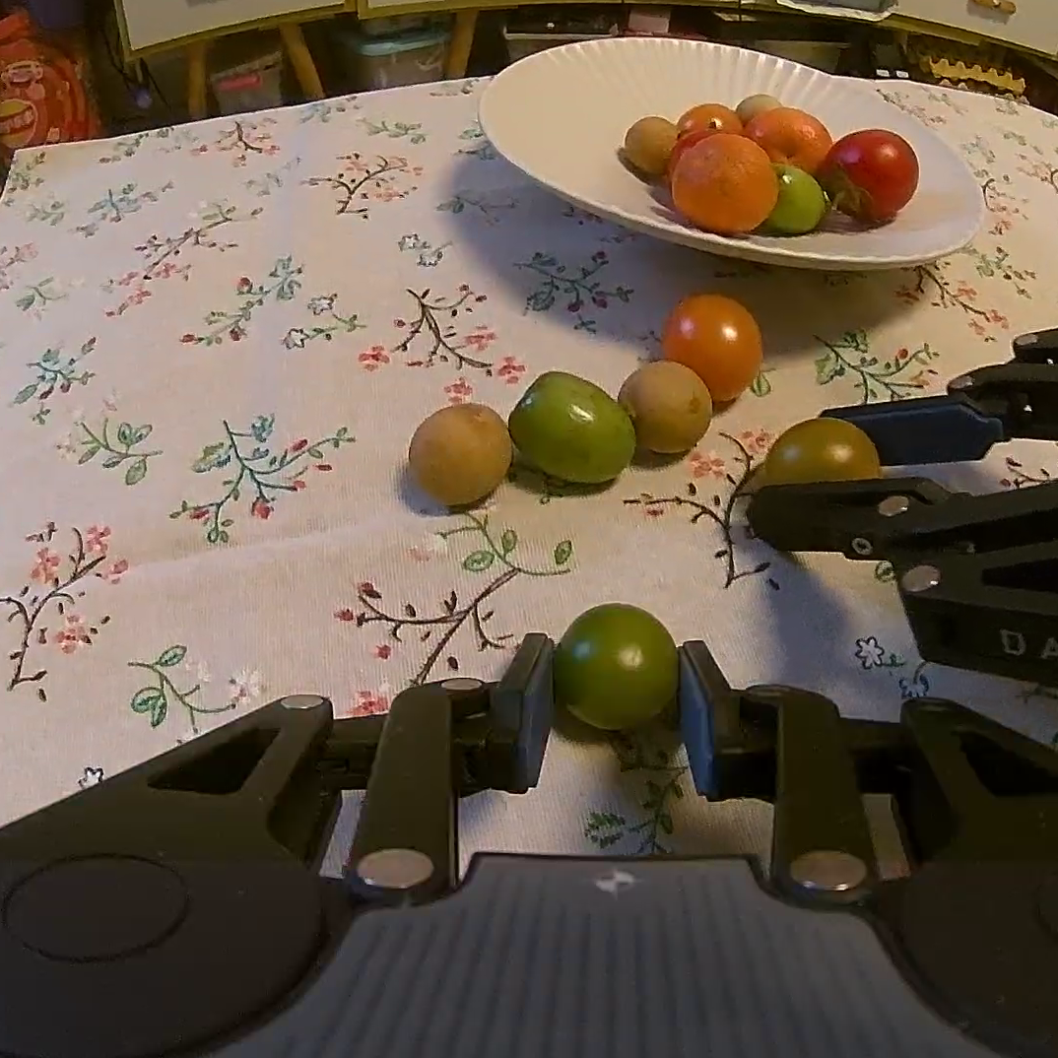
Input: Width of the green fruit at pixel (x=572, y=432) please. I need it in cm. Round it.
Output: 3 cm.
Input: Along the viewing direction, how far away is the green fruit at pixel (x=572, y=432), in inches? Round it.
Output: 7 in.
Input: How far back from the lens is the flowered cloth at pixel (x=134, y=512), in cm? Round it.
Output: 18 cm.
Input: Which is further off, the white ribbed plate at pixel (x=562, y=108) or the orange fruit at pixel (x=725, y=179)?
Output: The white ribbed plate.
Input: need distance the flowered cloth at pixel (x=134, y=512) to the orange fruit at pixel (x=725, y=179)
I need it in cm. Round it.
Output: 21 cm.
